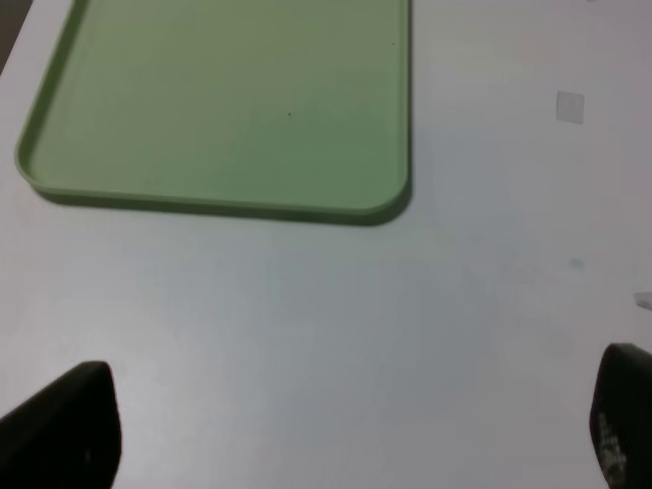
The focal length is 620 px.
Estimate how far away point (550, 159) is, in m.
0.45
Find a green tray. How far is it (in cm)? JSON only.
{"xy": [225, 101], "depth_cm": 45.9}
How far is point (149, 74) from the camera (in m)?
0.47
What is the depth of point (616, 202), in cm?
43.0
